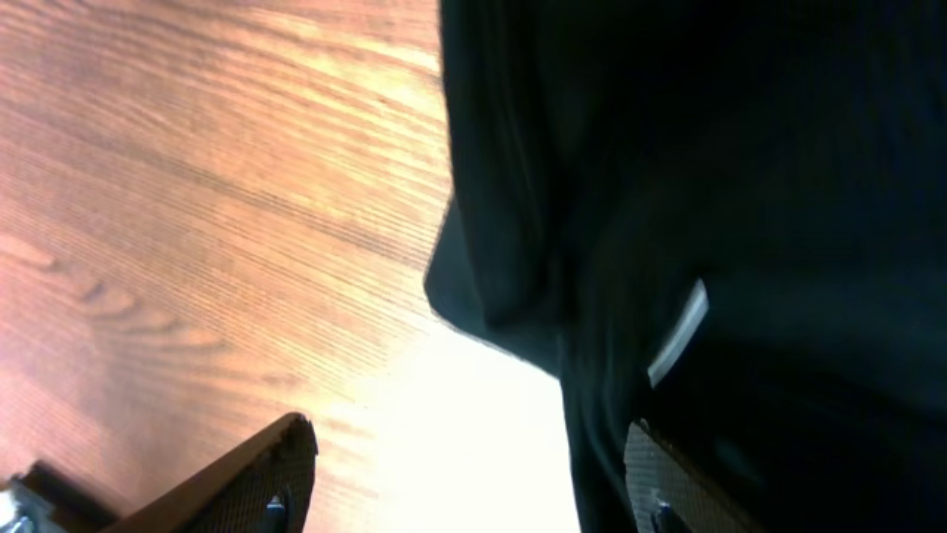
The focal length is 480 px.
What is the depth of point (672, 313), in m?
0.16
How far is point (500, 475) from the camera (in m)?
0.21
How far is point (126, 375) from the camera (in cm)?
30.5
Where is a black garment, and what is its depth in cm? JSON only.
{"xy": [699, 139], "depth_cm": 14.9}
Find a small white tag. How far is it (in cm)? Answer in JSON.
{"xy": [696, 308], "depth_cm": 16.0}
